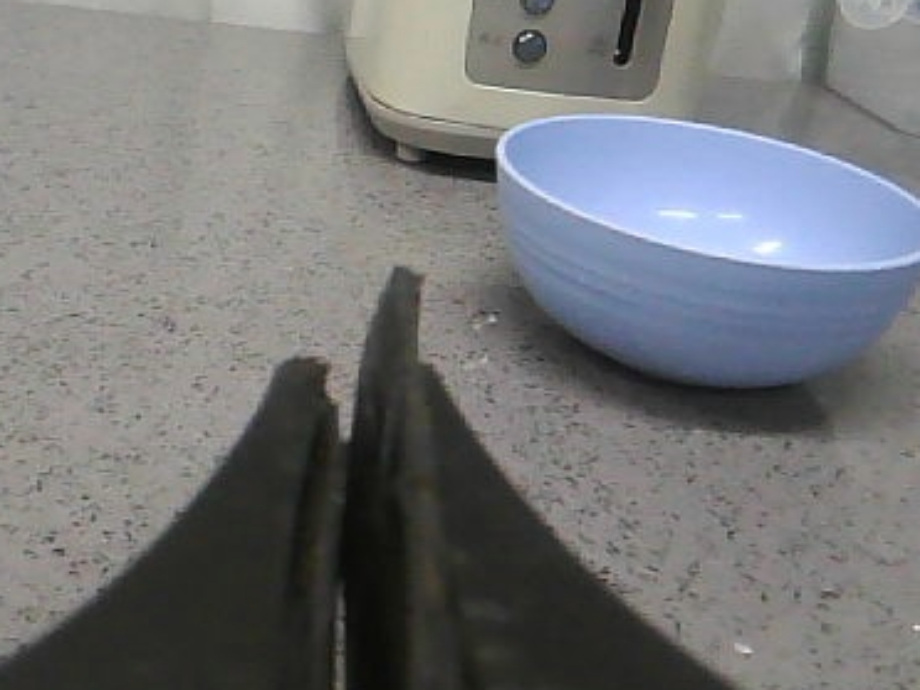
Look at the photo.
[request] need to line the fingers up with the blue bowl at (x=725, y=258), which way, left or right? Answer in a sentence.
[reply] Measured against the claw, the blue bowl at (x=725, y=258) lies right.
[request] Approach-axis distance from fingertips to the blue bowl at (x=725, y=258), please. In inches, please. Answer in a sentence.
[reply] In the pointing direction, the distance still to close between the jaws and the blue bowl at (x=725, y=258) is 7.5 in.
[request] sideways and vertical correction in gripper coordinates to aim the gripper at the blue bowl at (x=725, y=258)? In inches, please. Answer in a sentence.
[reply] Aligning the claw with the blue bowl at (x=725, y=258) in the gripper's frame takes 3.8 in right and 2.3 in down.
